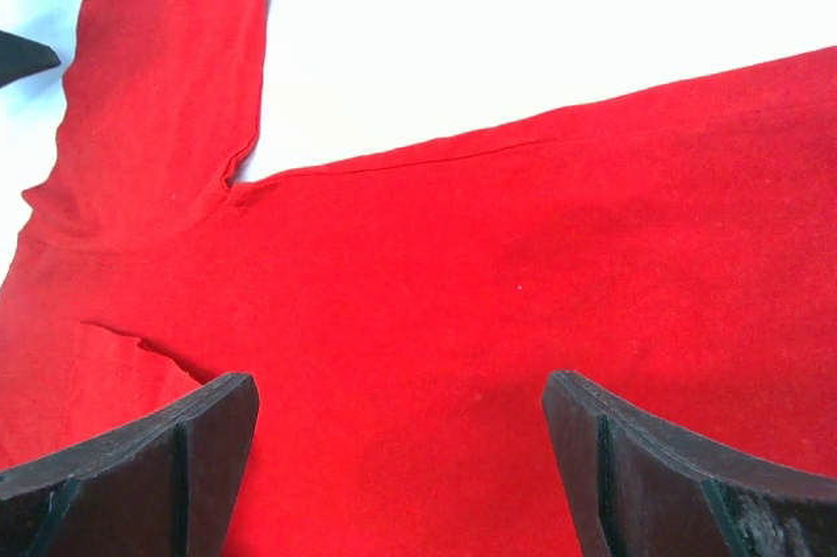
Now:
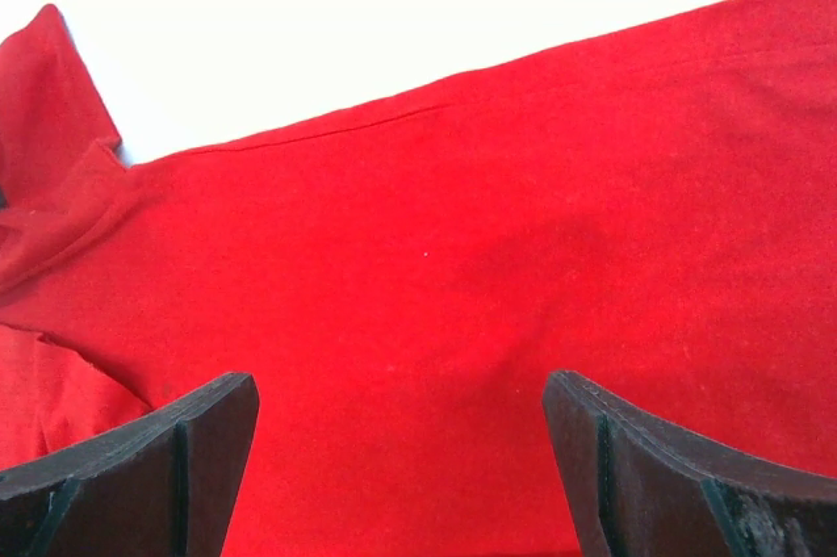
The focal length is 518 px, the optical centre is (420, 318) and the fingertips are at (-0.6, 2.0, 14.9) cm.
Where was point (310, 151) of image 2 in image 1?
[404, 177]
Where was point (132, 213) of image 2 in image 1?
[228, 226]
